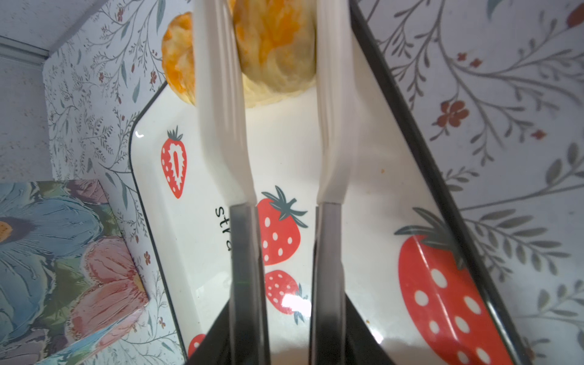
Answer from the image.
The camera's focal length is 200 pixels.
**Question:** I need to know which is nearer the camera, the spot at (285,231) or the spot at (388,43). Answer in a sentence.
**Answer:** Weighing the spot at (285,231) against the spot at (388,43) for camera distance, the nearer is the spot at (388,43).

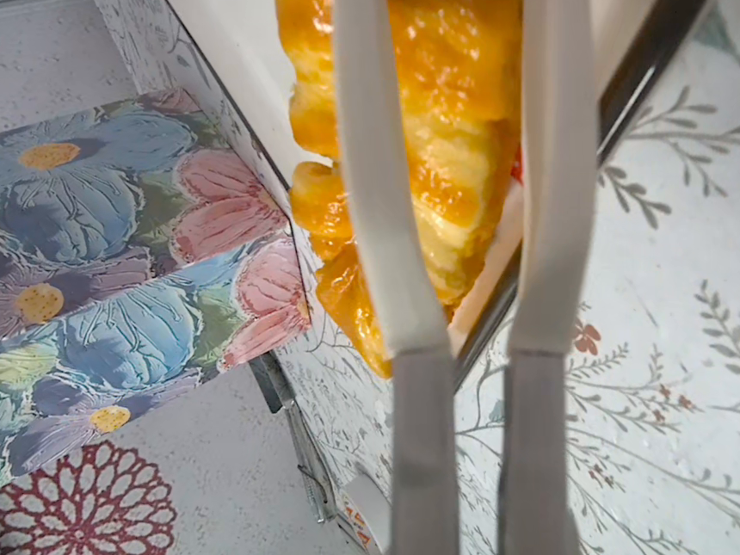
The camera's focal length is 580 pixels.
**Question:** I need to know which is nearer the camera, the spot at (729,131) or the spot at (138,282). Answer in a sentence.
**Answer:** Weighing the spot at (729,131) against the spot at (138,282) for camera distance, the nearer is the spot at (729,131).

